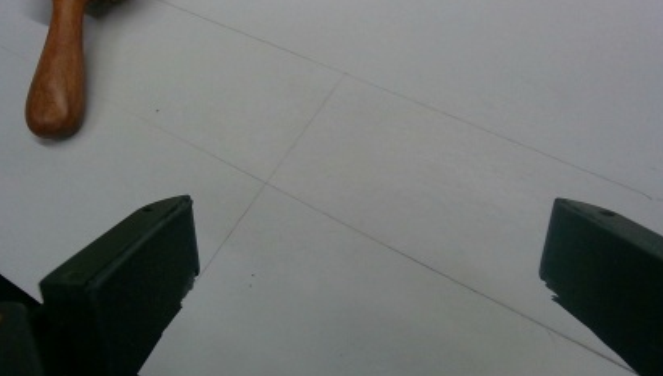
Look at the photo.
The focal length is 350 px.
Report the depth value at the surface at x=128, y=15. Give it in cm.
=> Seen from the camera, the surface at x=128, y=15 lies at a depth of 26.4 centimeters.
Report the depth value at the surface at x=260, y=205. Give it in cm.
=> Seen from the camera, the surface at x=260, y=205 lies at a depth of 19.3 centimeters.
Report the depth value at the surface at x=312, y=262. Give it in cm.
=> Seen from the camera, the surface at x=312, y=262 lies at a depth of 17.8 centimeters.
